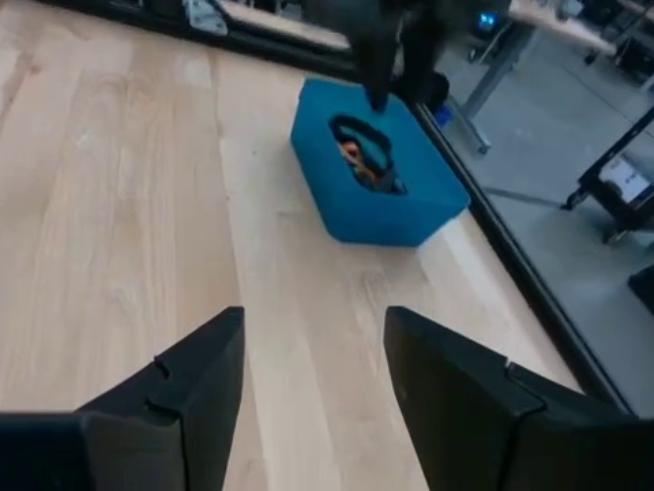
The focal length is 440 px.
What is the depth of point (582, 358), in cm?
38.5
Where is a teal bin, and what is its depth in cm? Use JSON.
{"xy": [384, 213], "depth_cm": 37.8}
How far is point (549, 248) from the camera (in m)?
2.234
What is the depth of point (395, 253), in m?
0.419
